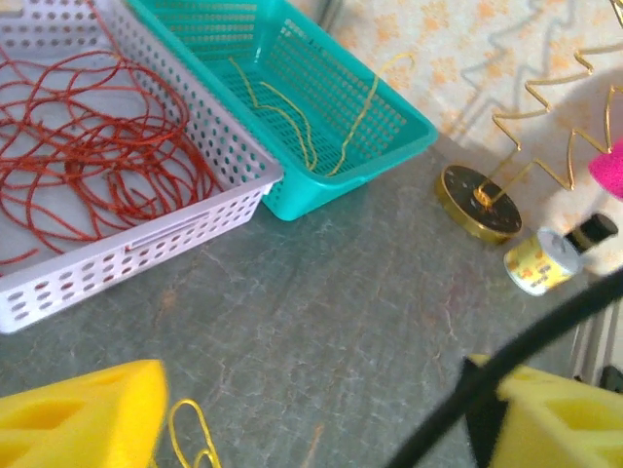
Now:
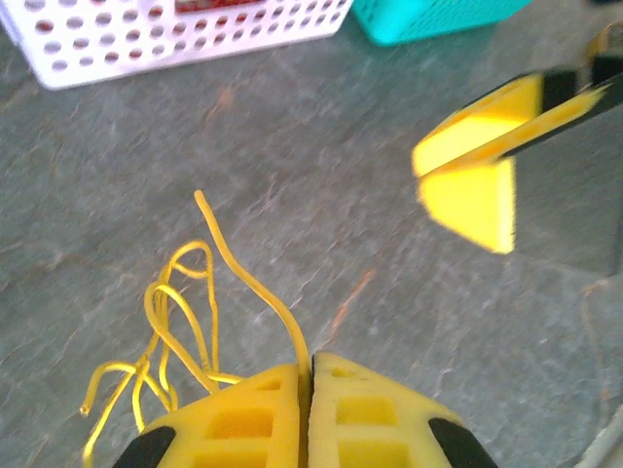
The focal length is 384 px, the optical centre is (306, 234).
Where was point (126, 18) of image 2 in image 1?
[84, 268]
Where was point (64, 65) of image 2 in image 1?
[26, 314]
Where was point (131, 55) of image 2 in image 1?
[85, 288]
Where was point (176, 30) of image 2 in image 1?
[124, 262]
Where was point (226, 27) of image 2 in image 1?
[164, 247]
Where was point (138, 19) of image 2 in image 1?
[94, 266]
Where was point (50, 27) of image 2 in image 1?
[19, 295]
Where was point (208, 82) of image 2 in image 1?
[152, 288]
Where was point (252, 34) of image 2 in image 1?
[184, 243]
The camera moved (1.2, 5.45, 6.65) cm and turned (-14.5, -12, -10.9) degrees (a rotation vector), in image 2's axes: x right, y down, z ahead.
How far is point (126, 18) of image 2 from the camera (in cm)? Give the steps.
Same point in image 1: (84, 268)
Lens distortion: small
With the camera's turn undone = (84, 268) rotated by (14.5, 12, 10.9) degrees = (184, 139)
Parallax in y = 139 - 18 = 121 px
Pixels from centre = 139 - 234 = -95 px
Depth = (focal length * move down - pixels from centre * move ahead) / parallax = (384 * 5.45 - (-95) * 6.65) / 121 = (2092.8 - (-631.75)) / 121 = 2724.55 / 121 = 22.5 cm
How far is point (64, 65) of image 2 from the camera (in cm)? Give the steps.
Same point in image 1: (26, 314)
Lens distortion: small
With the camera's turn undone = (26, 314) rotated by (14.5, 12, 10.9) degrees = (135, 172)
Parallax in y = 172 - 65 = 107 px
Pixels from centre = 172 - 234 = -62 px
Depth = (focal length * move down - pixels from centre * move ahead) / parallax = (384 * 5.45 - (-62) * 6.65) / 107 = (2092.8 - (-412.3)) / 107 = 2505.1 / 107 = 23.4 cm
